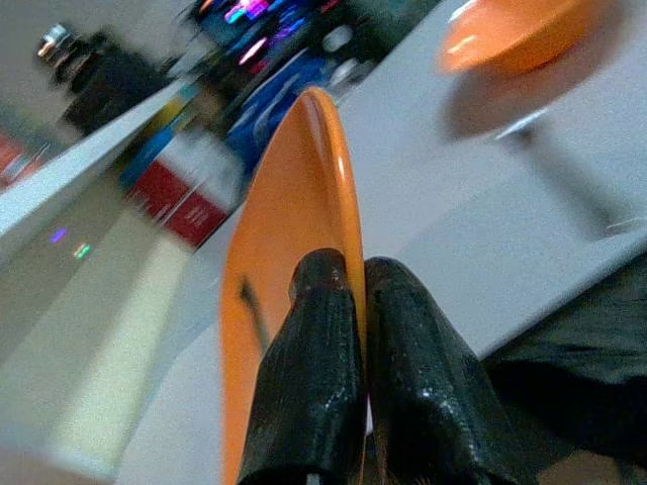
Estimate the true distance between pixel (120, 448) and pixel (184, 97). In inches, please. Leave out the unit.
32.2
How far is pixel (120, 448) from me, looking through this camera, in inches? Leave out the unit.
22.2
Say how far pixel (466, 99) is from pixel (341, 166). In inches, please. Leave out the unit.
15.6
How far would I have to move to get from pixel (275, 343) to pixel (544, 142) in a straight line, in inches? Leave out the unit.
11.7
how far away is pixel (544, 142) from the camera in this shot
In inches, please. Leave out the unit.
11.7
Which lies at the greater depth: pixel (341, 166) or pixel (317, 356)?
pixel (341, 166)
